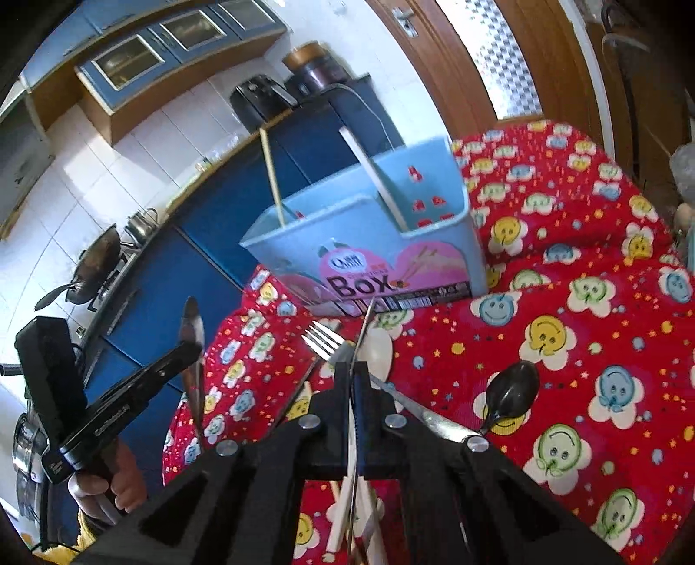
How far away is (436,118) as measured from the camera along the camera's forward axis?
113.3 centimetres

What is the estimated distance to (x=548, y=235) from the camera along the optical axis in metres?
0.178

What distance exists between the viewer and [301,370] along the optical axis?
0.242m

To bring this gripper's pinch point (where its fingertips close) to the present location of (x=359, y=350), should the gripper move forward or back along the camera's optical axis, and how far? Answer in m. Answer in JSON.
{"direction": "forward", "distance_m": 0.079}

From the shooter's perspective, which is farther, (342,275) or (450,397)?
(342,275)

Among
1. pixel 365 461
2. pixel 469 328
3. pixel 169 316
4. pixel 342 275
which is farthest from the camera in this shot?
pixel 169 316

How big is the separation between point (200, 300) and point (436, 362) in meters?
0.728

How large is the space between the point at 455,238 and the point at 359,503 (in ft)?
0.586

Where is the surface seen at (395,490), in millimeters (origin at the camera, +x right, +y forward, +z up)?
(29, 130, -113)

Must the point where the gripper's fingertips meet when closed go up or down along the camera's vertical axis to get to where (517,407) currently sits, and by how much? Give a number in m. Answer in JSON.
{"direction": "down", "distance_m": 0.022}

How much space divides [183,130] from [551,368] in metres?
1.522

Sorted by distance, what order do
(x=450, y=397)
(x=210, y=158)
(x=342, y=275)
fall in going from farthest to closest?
(x=210, y=158), (x=342, y=275), (x=450, y=397)

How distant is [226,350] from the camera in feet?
1.130

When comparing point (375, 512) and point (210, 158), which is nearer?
point (375, 512)

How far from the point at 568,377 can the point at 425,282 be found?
0.402 feet

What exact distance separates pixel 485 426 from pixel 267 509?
128 millimetres

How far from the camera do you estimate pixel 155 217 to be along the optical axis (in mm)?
867

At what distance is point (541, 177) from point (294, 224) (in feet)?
0.874

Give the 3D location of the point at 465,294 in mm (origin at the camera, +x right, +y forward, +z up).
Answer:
(91, 193, 5)

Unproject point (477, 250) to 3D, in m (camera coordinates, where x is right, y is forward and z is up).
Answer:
(0.091, 0.170, 0.036)

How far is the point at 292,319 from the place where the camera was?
1.002ft

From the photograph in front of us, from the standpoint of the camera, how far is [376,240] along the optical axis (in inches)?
6.77

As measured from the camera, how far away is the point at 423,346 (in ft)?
0.613

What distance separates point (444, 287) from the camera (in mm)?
193

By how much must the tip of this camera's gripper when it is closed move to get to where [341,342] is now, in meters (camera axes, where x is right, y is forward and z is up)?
(-0.007, 0.100, 0.001)

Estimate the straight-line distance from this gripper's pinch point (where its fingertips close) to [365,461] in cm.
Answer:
6.3

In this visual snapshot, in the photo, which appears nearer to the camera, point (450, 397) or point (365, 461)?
point (365, 461)
